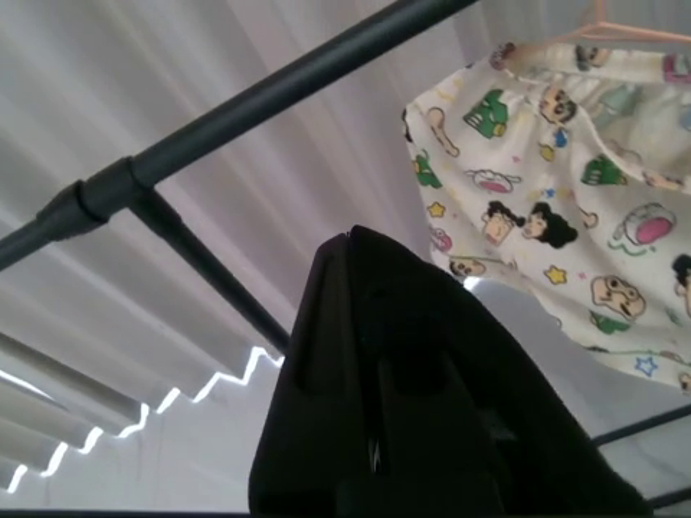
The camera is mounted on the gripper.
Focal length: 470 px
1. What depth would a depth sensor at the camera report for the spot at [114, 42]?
77.9 cm
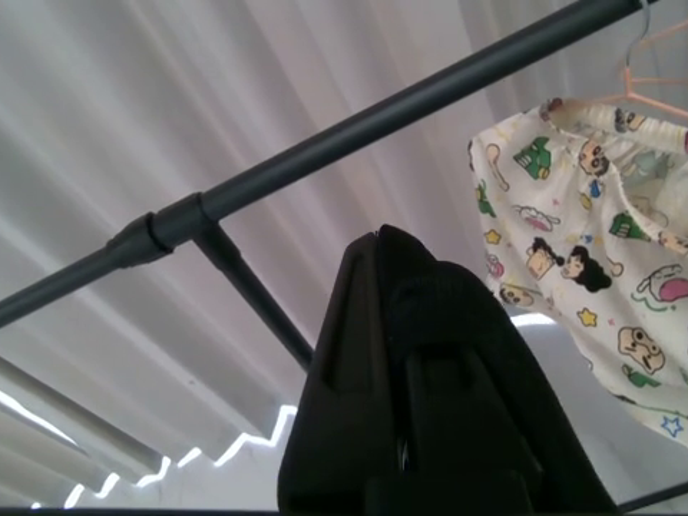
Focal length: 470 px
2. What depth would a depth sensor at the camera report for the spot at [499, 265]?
62.3 cm
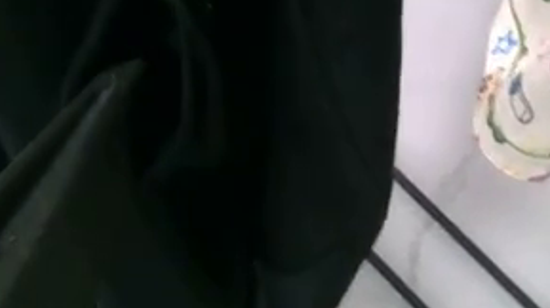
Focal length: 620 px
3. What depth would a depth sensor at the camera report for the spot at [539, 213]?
112.0 cm
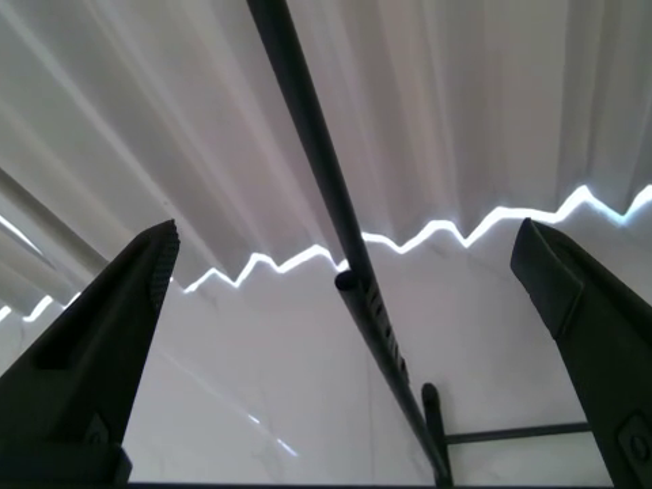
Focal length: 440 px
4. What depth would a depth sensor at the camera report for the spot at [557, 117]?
104.3 cm
